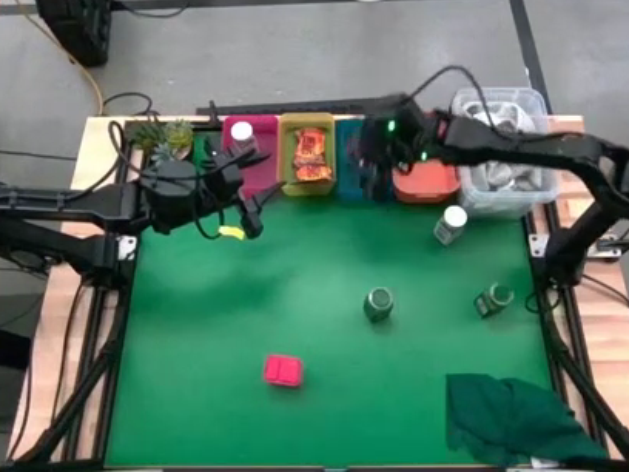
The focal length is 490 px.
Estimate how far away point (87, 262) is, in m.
0.882
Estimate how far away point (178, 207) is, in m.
0.714
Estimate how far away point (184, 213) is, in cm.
75.7
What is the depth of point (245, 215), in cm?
77.5
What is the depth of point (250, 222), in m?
0.771
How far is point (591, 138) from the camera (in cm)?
68.2
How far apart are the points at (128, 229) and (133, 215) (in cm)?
2.5
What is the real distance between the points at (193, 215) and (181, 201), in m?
0.068
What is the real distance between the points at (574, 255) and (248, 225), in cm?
58.2
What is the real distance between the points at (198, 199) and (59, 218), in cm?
20.0
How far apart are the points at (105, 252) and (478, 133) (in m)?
0.692
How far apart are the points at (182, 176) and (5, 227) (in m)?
0.322
